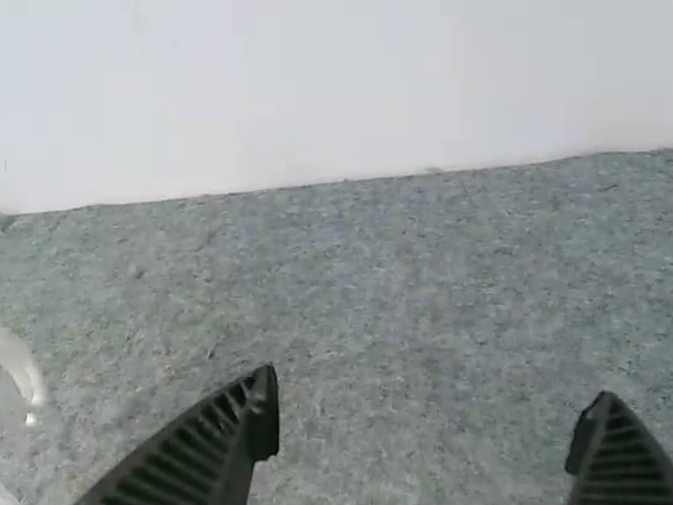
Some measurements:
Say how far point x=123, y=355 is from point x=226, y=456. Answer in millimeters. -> Roughly 344 mm.
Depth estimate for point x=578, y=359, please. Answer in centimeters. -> Roughly 34.0 cm from the viewpoint.
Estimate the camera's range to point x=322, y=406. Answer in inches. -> Depth: 13.9 in.
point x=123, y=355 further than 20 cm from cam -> yes
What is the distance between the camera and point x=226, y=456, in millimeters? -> Point x=226, y=456 sits about 102 mm away.
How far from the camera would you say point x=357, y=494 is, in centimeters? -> 30.5 cm, roughly.
